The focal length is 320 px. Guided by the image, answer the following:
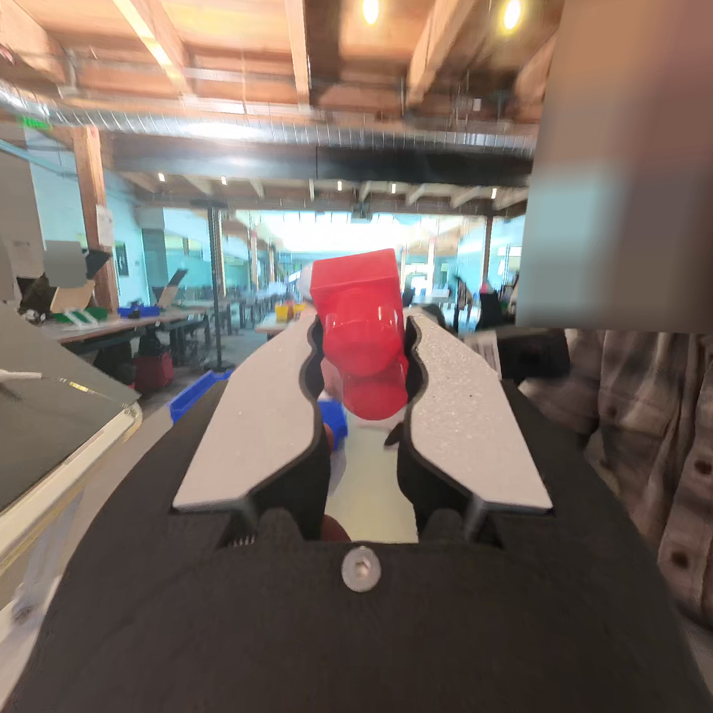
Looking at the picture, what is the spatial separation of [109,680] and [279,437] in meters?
0.042

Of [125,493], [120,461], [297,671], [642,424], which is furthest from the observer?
[120,461]

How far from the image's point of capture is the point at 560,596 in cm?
4.7

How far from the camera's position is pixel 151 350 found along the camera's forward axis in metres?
3.385

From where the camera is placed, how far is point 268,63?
3474 millimetres

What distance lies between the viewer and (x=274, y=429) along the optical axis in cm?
7.8

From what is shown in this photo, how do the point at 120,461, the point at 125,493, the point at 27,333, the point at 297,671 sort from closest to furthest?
1. the point at 297,671
2. the point at 125,493
3. the point at 27,333
4. the point at 120,461

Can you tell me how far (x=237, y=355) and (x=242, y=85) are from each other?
3.240 m

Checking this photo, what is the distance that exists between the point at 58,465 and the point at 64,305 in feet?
8.718

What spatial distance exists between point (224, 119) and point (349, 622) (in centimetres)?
440.5

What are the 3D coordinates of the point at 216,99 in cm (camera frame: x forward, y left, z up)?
(353.4, 156.7, 288.0)

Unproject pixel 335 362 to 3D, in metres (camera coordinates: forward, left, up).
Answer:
(0.115, 0.007, -0.002)

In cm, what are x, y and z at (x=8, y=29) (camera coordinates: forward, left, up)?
(270.9, 295.7, 279.3)

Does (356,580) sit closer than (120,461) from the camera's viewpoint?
Yes

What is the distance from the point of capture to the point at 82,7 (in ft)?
9.222

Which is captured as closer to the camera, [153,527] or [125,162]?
[153,527]

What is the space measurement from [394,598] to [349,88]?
15.850 feet

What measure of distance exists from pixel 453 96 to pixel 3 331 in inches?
192.36

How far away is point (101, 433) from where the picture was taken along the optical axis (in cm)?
25.9

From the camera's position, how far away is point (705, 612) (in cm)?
28.2

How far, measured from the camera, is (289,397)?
0.087 m

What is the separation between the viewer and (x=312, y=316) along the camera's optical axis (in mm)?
121

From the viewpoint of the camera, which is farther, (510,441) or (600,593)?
(510,441)
